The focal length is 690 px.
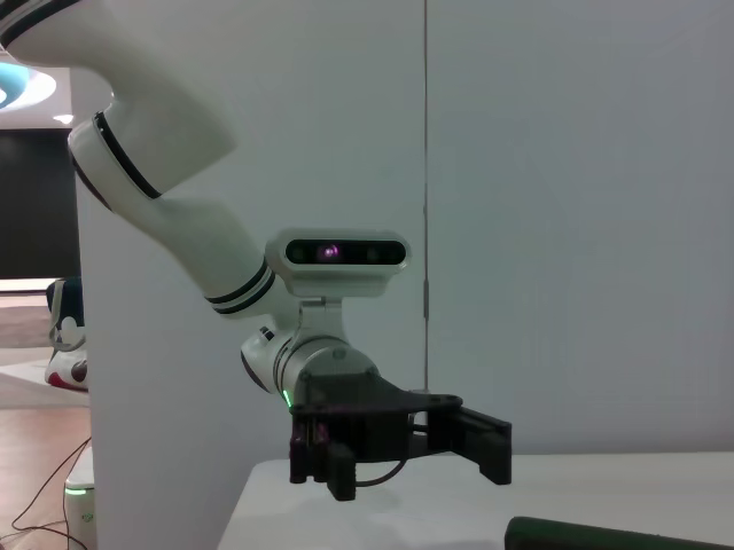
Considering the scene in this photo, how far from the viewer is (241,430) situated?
764mm

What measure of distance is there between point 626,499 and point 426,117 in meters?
0.422

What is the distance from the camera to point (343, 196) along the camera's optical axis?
727mm

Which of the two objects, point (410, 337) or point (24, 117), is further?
point (24, 117)

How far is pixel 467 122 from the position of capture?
717 millimetres

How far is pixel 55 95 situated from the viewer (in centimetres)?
493.4

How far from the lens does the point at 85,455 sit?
6.961 ft

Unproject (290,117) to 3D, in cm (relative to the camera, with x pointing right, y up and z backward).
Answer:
(-8.6, 16.3, -71.2)

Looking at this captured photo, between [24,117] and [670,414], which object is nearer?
[670,414]

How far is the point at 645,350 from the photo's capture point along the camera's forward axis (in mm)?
765

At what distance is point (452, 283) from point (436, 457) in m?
0.191

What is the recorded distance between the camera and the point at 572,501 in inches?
25.89

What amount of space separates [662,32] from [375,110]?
0.299m

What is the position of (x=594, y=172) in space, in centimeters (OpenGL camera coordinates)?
(23.0, 10.9, -73.0)

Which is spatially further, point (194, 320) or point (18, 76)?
point (18, 76)

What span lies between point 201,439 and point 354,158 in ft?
1.144

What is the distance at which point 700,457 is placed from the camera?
77.3 centimetres
